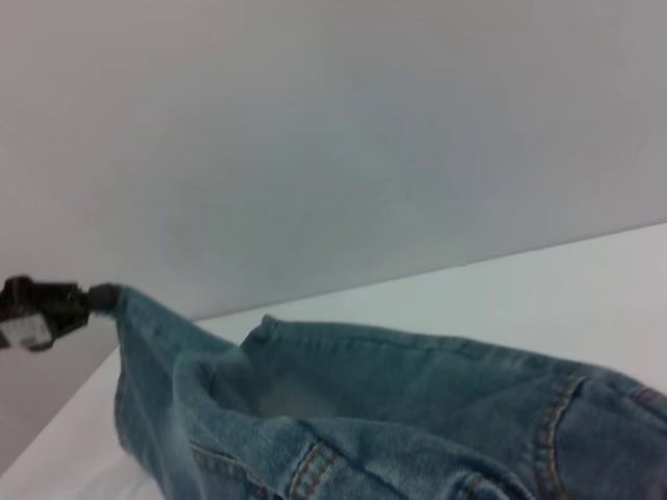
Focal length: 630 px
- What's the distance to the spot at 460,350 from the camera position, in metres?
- 0.407 m.
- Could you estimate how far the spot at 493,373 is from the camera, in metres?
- 0.370 m.
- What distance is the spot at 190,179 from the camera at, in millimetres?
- 576 mm.
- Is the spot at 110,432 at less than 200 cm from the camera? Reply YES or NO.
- YES.
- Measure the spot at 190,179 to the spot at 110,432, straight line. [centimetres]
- 30.7 cm.
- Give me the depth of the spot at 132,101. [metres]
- 0.529 m.
